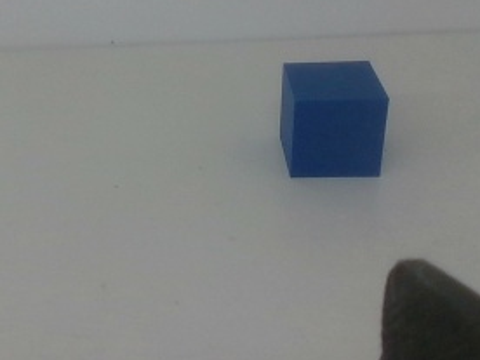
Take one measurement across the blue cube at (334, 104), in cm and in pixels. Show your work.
Real span: about 6.8 cm
Edge pixels: (334, 63), (334, 176)
Apparent span = 176 - 63 = 113 px
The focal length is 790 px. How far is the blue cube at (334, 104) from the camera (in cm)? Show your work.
Distance = focal length * real span / apparent span = 790 * 6.8 / 113 = 47.5 cm
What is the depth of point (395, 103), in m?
0.538
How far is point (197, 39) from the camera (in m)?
0.644
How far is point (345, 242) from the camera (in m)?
0.405
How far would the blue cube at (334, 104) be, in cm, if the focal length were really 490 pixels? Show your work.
Distance = focal length * real span / apparent span = 490 * 6.8 / 113 = 29.5 cm
